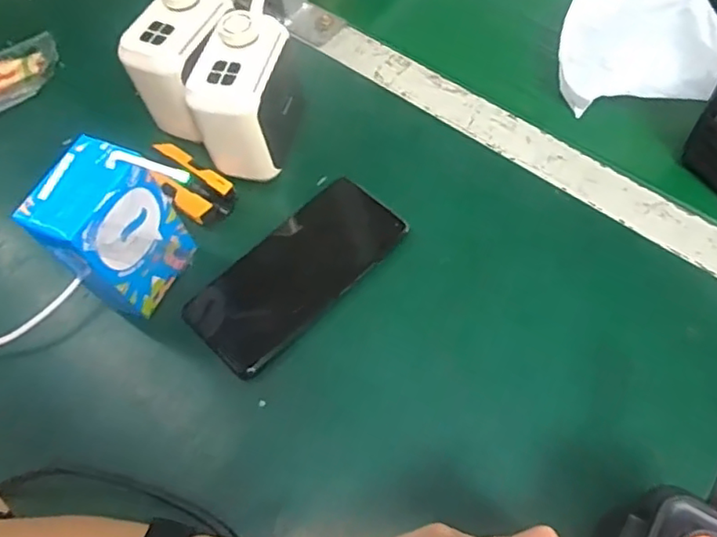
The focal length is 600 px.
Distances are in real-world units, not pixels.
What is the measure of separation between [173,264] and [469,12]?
40.6 centimetres

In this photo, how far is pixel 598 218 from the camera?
1.407 feet

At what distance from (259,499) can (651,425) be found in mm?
238

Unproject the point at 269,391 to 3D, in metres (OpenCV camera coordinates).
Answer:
(-0.056, 0.079, 0.391)

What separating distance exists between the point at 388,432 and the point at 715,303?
0.751 feet

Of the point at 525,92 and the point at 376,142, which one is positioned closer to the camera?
the point at 376,142

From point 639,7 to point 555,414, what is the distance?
0.34m

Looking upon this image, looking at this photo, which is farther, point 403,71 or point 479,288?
point 403,71

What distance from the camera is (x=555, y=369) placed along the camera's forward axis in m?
0.38

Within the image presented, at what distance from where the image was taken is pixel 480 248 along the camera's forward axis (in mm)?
419

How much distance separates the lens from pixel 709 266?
401 mm

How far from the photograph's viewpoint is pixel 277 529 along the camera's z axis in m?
0.35

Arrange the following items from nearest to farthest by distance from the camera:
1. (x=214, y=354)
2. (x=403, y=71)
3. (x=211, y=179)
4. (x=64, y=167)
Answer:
(x=64, y=167) → (x=214, y=354) → (x=211, y=179) → (x=403, y=71)

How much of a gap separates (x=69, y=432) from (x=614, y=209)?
40.0 centimetres

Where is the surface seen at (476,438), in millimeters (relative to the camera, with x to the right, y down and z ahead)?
(72, 104, 364)

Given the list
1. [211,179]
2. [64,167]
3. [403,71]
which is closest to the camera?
[64,167]

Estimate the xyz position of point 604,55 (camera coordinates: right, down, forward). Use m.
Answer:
(0.196, -0.170, 0.469)

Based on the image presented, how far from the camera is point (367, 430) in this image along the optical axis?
0.38m

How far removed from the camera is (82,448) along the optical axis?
1.260 ft

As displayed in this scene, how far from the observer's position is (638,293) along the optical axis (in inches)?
15.39

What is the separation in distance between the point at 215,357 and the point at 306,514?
4.59 inches

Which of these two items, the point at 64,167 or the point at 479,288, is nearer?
the point at 64,167

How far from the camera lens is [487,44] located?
598 mm
